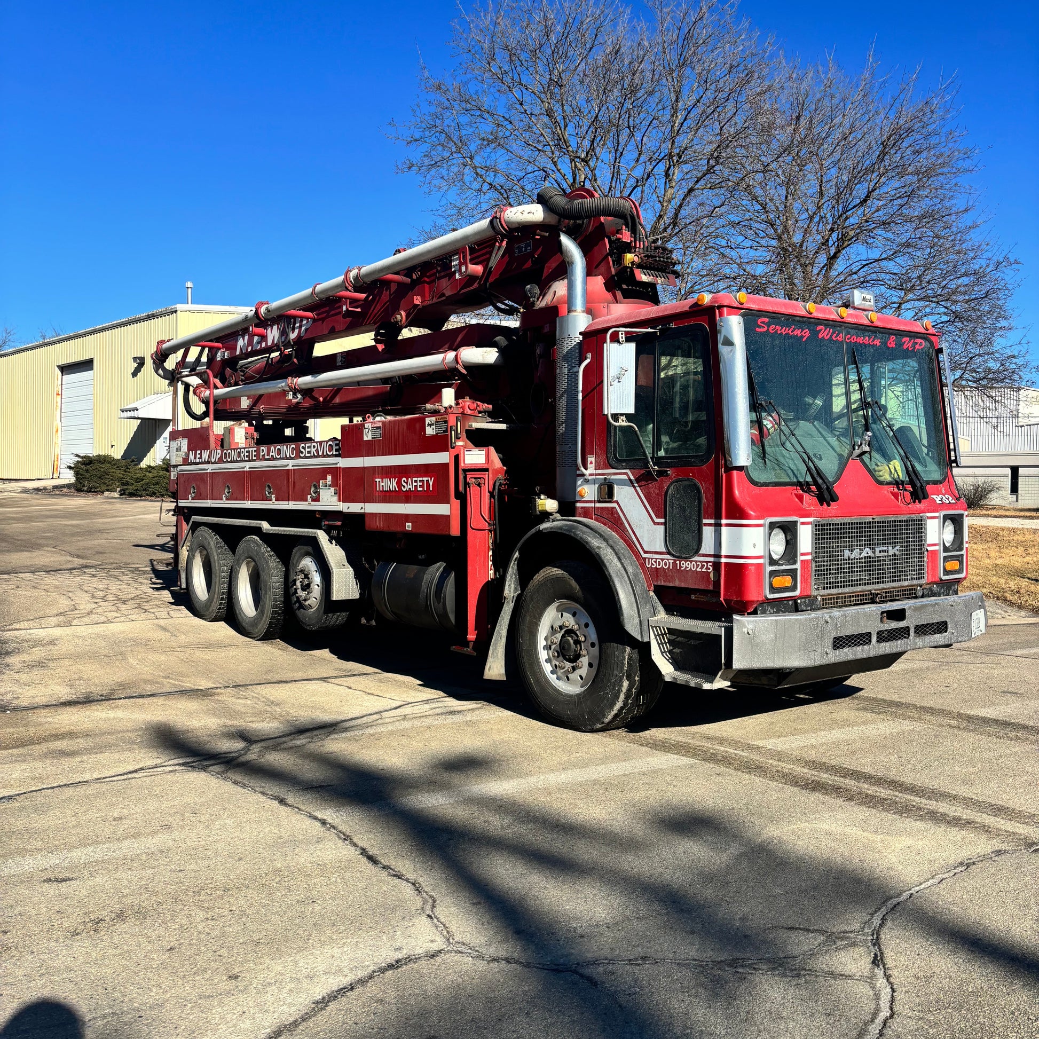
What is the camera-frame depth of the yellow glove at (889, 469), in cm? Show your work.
Opposite edges: (873, 470), (903, 470)
Physical size across the view: about 19.5 cm
Apparent size = 903 - 873 = 30 px
Focal length: about 1020 px
Distance from the camera = focal length * physical size / apparent size = 1020 * 19.5 / 30 = 663.0 cm
